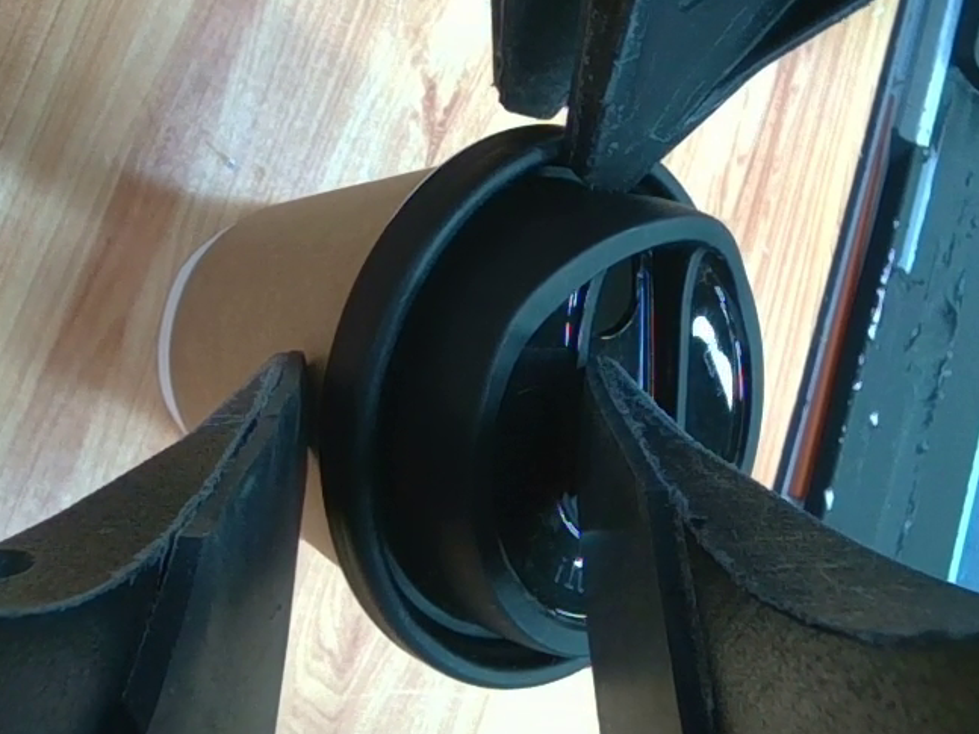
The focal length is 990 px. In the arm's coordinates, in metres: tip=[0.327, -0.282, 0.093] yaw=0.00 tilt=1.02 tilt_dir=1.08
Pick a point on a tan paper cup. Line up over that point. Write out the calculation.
Tan paper cup: at (261, 286)
Spot straight below the gripper: (441, 388)
Error right in the picture ~ -0.012 m
Error up in the picture ~ 0.015 m
Picture right, in the arm's axes = (cos(yaw), sin(yaw)) = (cos(0.00), sin(0.00)) = (1.000, 0.000)
Picture up, in the arm's axes = (-sin(yaw), cos(yaw)) = (0.000, 1.000)
Move = error right * picture right + error up * picture up = -0.012 * (1.000, 0.000) + 0.015 * (0.000, 1.000) = (-0.012, 0.015) m
Goal = tip + move = (0.327, -0.282) + (-0.012, 0.015) = (0.315, -0.267) m
Distance to move = sqrt((-0.012)**2 + 0.015**2) = 0.019 m
Lined up to begin with (within 0.02 m)? 0.019 < 0.02, so yes
